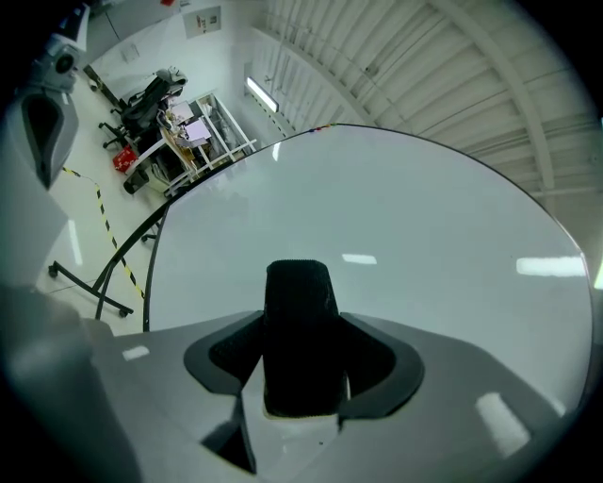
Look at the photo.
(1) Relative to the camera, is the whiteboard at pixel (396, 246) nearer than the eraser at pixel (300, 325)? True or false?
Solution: false
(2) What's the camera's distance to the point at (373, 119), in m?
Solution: 1.367 m, roughly.
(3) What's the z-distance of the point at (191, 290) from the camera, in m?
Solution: Looks like 0.158 m.
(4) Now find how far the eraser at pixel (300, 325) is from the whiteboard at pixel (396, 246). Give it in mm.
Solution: It comes to 127 mm.
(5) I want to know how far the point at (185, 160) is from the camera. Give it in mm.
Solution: It's about 1551 mm away.
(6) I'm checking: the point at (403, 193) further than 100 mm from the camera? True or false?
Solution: true
